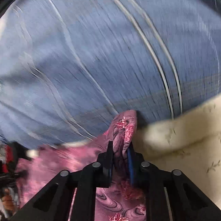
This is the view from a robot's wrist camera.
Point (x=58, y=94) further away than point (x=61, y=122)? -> No
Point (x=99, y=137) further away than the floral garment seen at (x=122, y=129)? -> Yes
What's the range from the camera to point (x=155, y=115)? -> 13 cm
